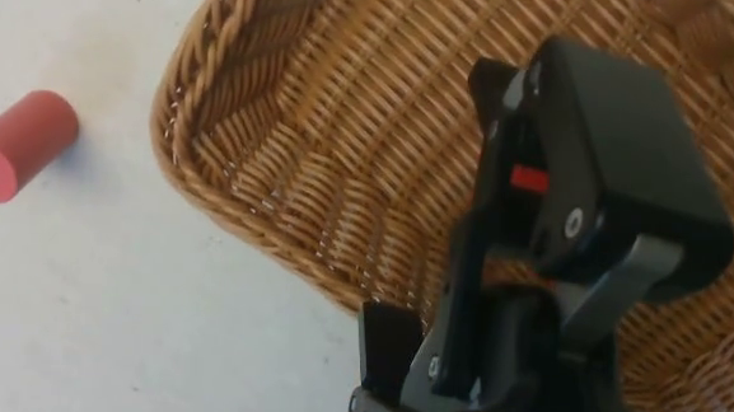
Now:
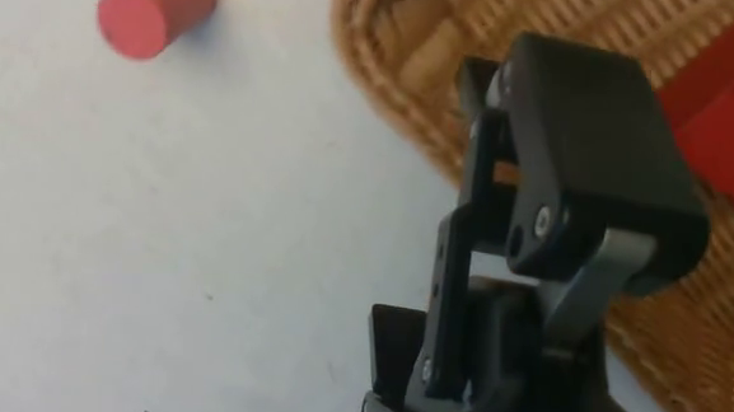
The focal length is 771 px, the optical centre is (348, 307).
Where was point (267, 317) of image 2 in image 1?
[192, 399]
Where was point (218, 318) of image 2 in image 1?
[148, 406]
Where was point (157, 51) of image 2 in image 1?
[14, 192]
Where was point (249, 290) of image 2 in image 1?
[170, 377]
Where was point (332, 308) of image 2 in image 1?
[250, 384]
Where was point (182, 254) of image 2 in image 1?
[102, 352]
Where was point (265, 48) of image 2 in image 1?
[132, 163]
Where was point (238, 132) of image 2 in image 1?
[126, 239]
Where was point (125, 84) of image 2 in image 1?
[15, 209]
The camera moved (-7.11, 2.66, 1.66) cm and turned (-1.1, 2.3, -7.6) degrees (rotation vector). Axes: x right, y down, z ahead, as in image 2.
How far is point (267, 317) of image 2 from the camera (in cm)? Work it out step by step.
Same point in image 1: (192, 399)
Lens distortion: small
With the camera's turn undone = (192, 399) rotated by (1.1, -2.3, 7.6) degrees = (150, 361)
Disparity in x = 150 − 267 = -117 px
Pixels from centre = 150 − 348 = -198 px
Depth = (focal length × move right − pixels from centre × move ahead) / disparity = (771 × (-7.11) − (-198) × 1.66) / (-117) = (-5481.81 − (-328.68)) / (-117) = -5153.13 / (-117) = 44.0 cm
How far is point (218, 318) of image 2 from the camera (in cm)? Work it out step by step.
Same point in image 1: (148, 406)
Lens distortion: small
With the camera's turn undone = (148, 406) rotated by (1.1, -2.3, 7.6) degrees = (105, 362)
Disparity in x = 105 − 218 = -113 px
Pixels from centre = 105 − 348 = -243 px
Depth = (focal length × move right − pixels from centre × move ahead) / disparity = (771 × (-7.11) − (-243) × 1.66) / (-113) = (-5481.81 − (-403.38)) / (-113) = -5078.43 / (-113) = 44.9 cm
